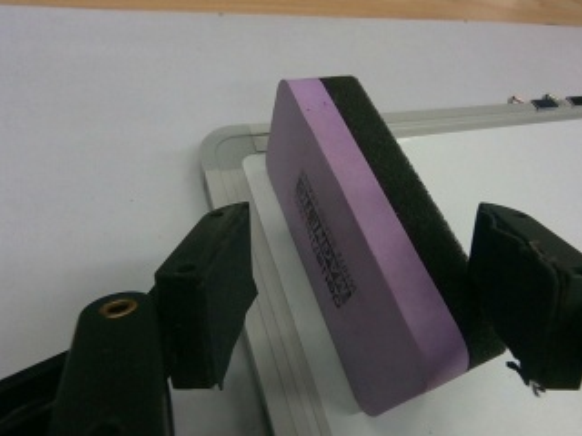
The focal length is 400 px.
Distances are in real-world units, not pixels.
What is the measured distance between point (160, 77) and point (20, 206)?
95mm

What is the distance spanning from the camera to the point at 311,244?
140mm

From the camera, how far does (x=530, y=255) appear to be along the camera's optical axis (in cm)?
7.0

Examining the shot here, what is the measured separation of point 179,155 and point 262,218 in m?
0.054

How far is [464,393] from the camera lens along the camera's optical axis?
0.135 meters

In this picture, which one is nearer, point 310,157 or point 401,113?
point 310,157

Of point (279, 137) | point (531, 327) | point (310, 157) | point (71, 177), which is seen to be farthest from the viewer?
point (71, 177)

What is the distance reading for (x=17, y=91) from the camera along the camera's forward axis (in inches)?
7.62

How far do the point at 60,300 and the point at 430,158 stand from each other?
0.562 ft

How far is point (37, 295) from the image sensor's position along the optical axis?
14.3cm

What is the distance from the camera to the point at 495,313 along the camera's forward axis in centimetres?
7.9

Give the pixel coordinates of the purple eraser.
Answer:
(353, 253)

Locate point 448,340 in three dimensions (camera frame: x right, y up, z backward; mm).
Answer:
(38, -30, -92)

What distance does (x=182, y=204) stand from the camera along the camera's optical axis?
17.2 centimetres

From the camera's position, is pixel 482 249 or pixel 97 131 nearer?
pixel 482 249

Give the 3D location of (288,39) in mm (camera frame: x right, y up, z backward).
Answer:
(-1, 115, -254)

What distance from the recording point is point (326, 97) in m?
0.133

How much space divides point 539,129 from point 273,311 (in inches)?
7.89
